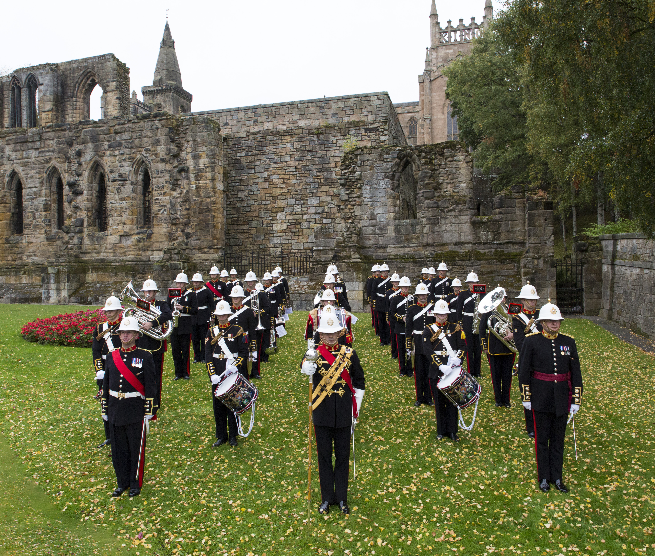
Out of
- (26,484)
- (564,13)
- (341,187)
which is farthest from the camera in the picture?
(341,187)

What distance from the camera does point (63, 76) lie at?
2717 centimetres

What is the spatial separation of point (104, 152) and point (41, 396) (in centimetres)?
1824

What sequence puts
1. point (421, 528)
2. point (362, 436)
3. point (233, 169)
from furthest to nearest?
1. point (233, 169)
2. point (362, 436)
3. point (421, 528)

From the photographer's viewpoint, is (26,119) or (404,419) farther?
(26,119)

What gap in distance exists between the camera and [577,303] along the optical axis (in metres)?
18.7

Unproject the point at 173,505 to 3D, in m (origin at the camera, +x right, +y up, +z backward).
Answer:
(-1.69, -2.51, -5.18)

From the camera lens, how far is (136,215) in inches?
929

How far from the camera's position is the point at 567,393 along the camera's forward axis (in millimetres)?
5285

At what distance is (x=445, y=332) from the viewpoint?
6.79 m

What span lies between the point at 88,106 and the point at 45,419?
81.9ft

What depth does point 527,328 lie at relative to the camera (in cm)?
635

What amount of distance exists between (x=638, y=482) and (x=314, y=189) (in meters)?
20.7

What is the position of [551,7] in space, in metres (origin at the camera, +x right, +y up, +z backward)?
(4.75, 5.72, -9.97)

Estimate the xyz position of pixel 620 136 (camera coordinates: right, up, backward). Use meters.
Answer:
(5.79, 2.79, -9.29)

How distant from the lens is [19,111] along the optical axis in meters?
28.8

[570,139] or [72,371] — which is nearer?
[72,371]

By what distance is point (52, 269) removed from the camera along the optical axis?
22016 millimetres

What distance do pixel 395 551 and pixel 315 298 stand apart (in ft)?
19.9

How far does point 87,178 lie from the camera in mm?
23984

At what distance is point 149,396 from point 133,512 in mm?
1210

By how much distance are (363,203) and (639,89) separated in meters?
11.9

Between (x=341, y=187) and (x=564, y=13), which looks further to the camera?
(x=341, y=187)
